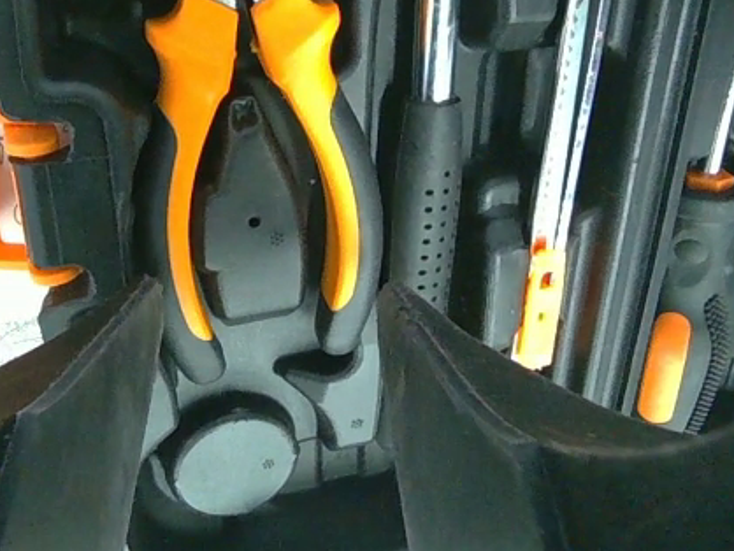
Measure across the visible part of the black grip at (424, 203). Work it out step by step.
Physical size ≈ 1.6 cm
Edges: (394, 202), (459, 206)
Size in pixels = √((459 - 394)² + (206 - 202)²) = 65 px
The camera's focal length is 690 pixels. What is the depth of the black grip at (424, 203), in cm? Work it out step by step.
Distance = focal length × physical size / size in pixels = 690 × 1.6 / 65 = 17.0 cm
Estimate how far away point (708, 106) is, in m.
0.177
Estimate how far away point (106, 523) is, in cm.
10.3
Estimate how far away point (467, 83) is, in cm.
16.4
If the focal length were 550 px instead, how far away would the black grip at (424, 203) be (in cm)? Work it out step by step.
Distance = focal length × physical size / size in pixels = 550 × 1.6 / 65 = 13.5 cm
